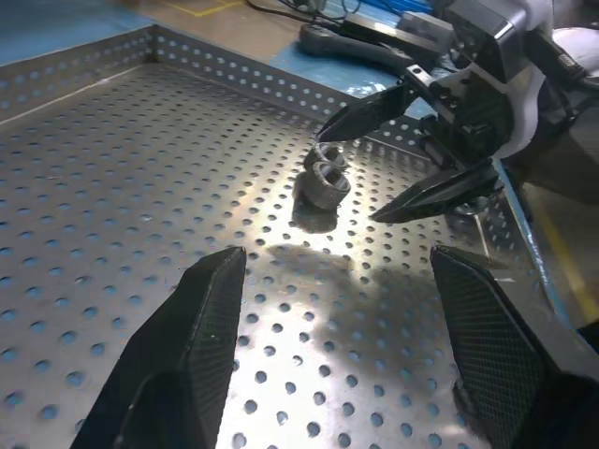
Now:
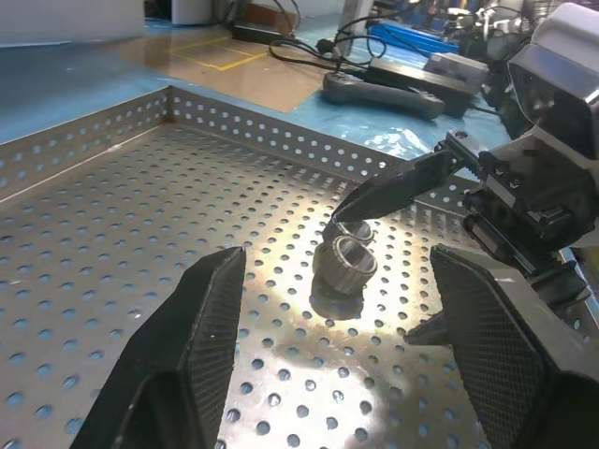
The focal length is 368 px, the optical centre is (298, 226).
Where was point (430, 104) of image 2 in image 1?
[400, 60]
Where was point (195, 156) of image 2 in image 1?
[180, 94]
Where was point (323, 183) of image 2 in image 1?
[301, 124]
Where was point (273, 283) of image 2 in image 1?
[261, 201]
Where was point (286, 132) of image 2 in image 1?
[267, 75]
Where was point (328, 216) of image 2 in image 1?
[307, 150]
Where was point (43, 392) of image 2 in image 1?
[77, 267]
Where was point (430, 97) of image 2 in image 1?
[400, 54]
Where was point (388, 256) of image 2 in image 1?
[359, 186]
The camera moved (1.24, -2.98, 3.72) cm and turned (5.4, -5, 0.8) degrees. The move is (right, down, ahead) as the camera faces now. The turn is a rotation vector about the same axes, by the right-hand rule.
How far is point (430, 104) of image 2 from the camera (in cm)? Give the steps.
Same point in image 1: (400, 60)
Lens distortion: small
Corrected for the turn = (400, 60) rotated by (-5.4, 5, -0.8) degrees = (429, 95)
Parallax in y = 95 - 104 = -9 px, too small to triangulate
Depth ~ 59.0 cm
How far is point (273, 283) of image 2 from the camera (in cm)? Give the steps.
Same point in image 1: (261, 201)
Lens distortion: small
Corrected for the turn = (261, 201) rotated by (-5.4, 5, -0.8) degrees = (293, 236)
Parallax in y = 236 - 283 = -47 px
Pixels from centre = 236 - 226 = 10 px
Depth = (focal length * move down - pixels from centre * move ahead) / parallax = (368 * (-2.98) - 10 * 3.72) / (-47) = (-1096.64 - 37.2) / (-47) = -1133.84 / (-47) = 24.1 cm
